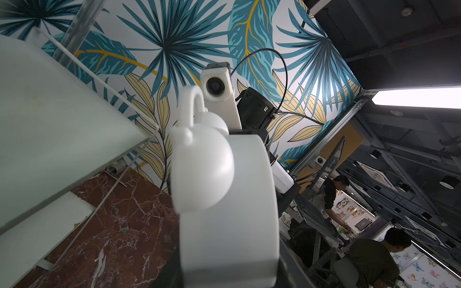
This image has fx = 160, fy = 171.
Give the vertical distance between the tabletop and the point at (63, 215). 16.3 cm.
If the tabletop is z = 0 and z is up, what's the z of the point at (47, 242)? 16.2 cm.
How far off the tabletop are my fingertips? 41.4 cm.
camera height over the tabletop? 46.5 cm.
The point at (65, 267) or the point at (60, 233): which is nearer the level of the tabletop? The point at (65, 267).
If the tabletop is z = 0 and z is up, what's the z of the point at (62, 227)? 16.3 cm.
